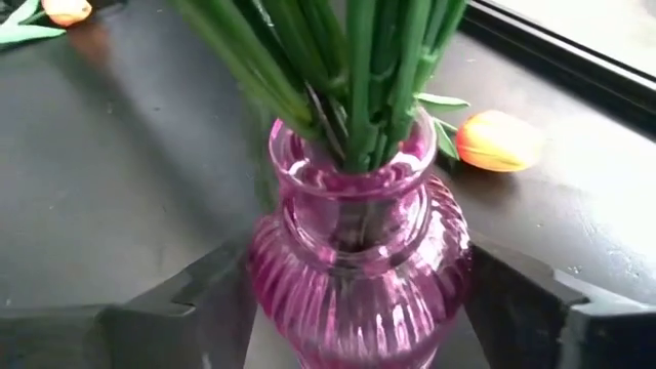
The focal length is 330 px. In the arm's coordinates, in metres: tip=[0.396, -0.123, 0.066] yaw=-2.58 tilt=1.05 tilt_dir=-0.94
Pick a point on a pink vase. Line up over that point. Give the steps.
Pink vase: at (359, 267)
Spot straight below the gripper: (365, 240)
Gap right in the image ≈ -0.002 m
Gap up in the image ≈ -0.021 m
Image right, in the arm's axes = (cos(yaw), sin(yaw)) = (cos(-2.58), sin(-2.58)) = (-0.846, -0.533)
Image up, in the arm's axes = (-sin(yaw), cos(yaw)) = (0.533, -0.846)
Move = gap right × image right + gap up × image up = -0.002 × (-0.846, -0.533) + (-0.021) × (0.533, -0.846) = (-0.010, 0.019) m
Target = tip + move = (0.396, -0.123) + (-0.010, 0.019) = (0.386, -0.104) m
Length of the move = √((-0.010)² + 0.019²) = 0.021 m
Lined up before the move (within 0.02 m)? 0.021 ≥ 0.02, so no
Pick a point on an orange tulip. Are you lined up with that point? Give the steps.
Orange tulip: at (497, 140)
Spot straight below the gripper: (365, 240)
Gap right in the image ≈ 0.080 m
Gap up in the image ≈ 0.086 m
Image right, in the arm's axes = (cos(yaw), sin(yaw)) = (cos(-2.58), sin(-2.58)) = (-0.846, -0.533)
Image up, in the arm's axes = (-sin(yaw), cos(yaw)) = (0.533, -0.846)
Move = gap right × image right + gap up × image up = 0.080 × (-0.846, -0.533) + 0.086 × (0.533, -0.846) = (-0.022, -0.115) m
Target = tip + move = (0.396, -0.123) + (-0.022, -0.115) = (0.374, -0.238) m
Length of the move = √((-0.022)² + (-0.115)²) = 0.117 m
Lined up (within 0.02 m)? 0.117 ≥ 0.02, so no
